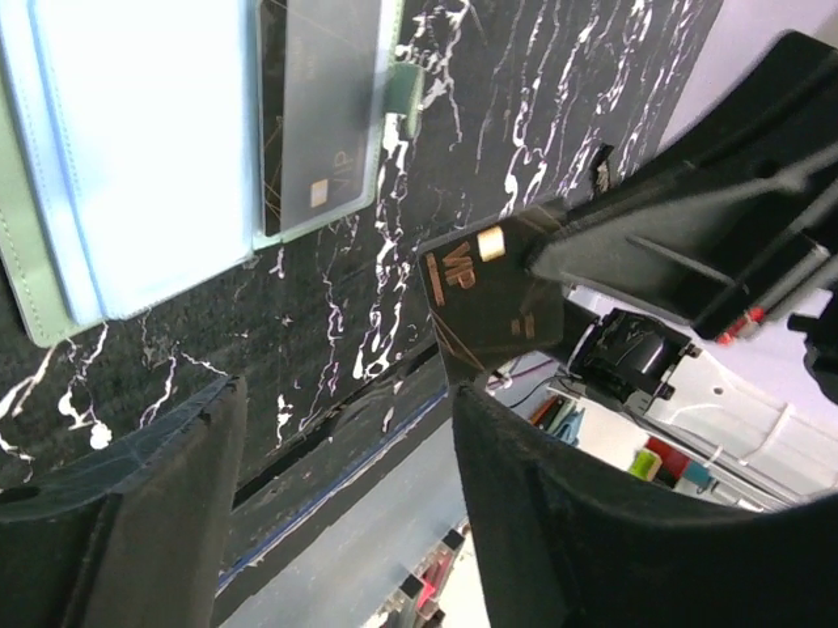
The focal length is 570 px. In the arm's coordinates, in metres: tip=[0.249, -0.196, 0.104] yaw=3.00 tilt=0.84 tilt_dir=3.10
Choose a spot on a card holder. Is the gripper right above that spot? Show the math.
Card holder: at (131, 75)
Spot straight below the gripper: (168, 255)
Error right in the image ≈ 0.005 m (as if seen from straight overhead; perspective puts the point's pixel left of the landing spot)
Error up in the image ≈ 0.057 m
Image right, in the arm's axes = (cos(yaw), sin(yaw)) = (cos(3.00), sin(3.00)) = (-0.990, 0.141)
Image up, in the arm's axes = (-sin(yaw), cos(yaw)) = (-0.141, -0.990)
Move = error right * image right + error up * image up = 0.005 * (-0.990, 0.141) + 0.057 * (-0.141, -0.990) = (-0.013, -0.056) m
Goal = tip + move = (0.249, -0.196) + (-0.013, -0.056) = (0.236, -0.252) m
Distance to move = sqrt((-0.013)^2 + (-0.056)^2) = 0.057 m
Lined up (within 0.02 m)? 0.057 >= 0.02, so no
